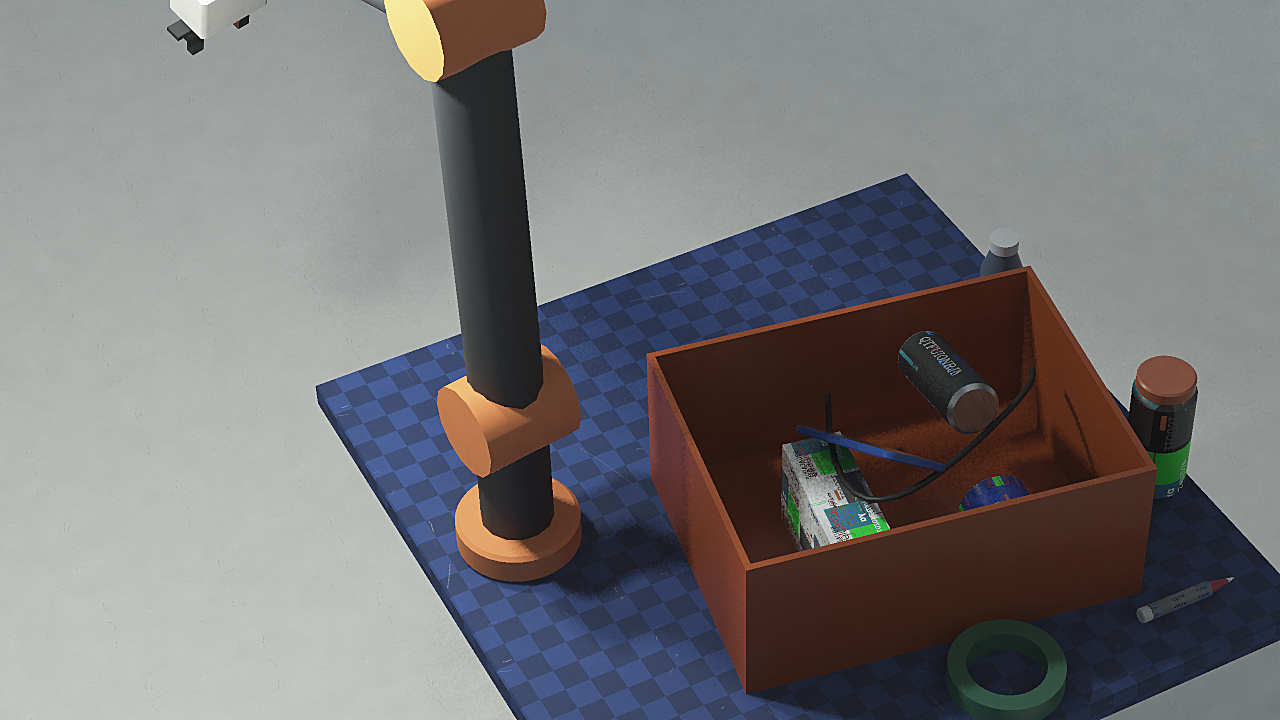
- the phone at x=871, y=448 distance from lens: 264 cm
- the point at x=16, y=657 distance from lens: 392 cm
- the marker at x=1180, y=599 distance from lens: 273 cm
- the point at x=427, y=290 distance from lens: 445 cm
